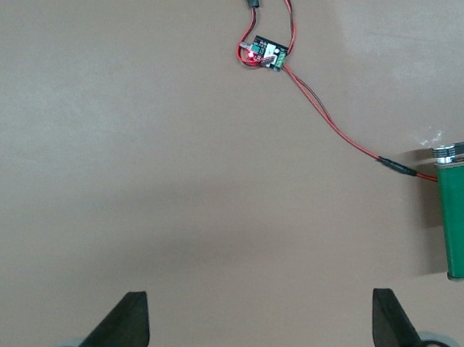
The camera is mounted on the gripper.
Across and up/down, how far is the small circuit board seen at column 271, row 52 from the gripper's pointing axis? left 0.012 m, up 0.172 m
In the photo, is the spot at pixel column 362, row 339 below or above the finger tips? below
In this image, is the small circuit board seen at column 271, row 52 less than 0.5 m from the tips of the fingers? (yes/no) yes
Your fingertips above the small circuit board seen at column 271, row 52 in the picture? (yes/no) no
